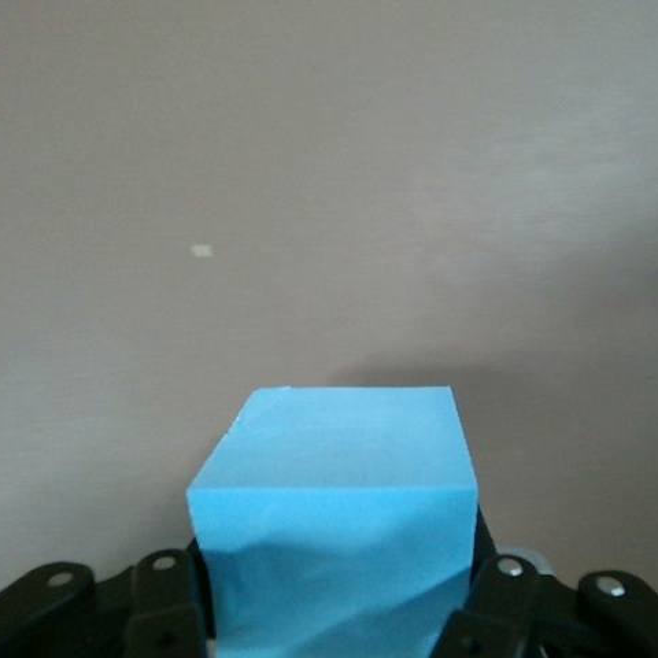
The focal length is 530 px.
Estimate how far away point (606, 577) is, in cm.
10.7
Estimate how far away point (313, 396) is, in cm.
15.2
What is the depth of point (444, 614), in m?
0.118
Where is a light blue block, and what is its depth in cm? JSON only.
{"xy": [333, 503], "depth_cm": 10.9}
